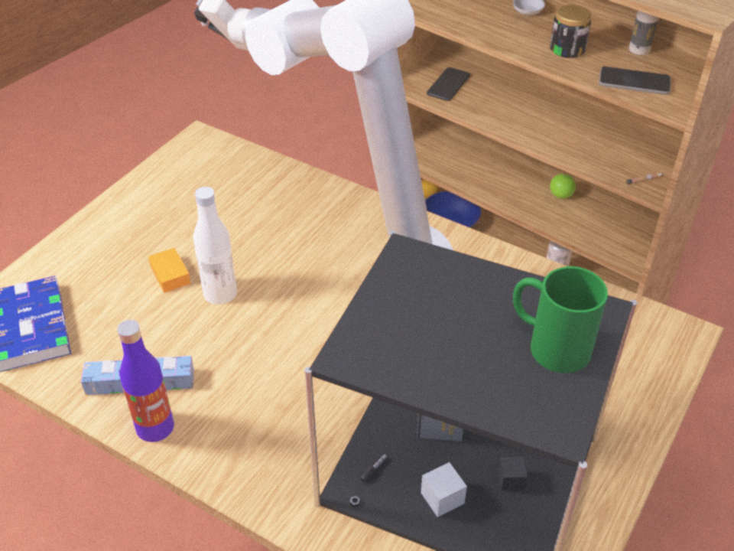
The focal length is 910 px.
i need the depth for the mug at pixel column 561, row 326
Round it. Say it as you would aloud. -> one hundred six centimetres
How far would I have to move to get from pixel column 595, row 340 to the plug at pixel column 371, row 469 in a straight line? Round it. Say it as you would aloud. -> forty centimetres
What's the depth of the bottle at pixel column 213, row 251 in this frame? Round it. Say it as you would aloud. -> one hundred fifty-three centimetres
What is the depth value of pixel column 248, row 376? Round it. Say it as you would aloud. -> one hundred fifty-one centimetres
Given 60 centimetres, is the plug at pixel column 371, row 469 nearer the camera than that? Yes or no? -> no
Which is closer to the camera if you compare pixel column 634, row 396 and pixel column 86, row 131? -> pixel column 634, row 396
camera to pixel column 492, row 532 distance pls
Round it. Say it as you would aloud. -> one hundred twenty-nine centimetres
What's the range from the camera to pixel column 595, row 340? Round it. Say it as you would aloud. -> one hundred fifteen centimetres
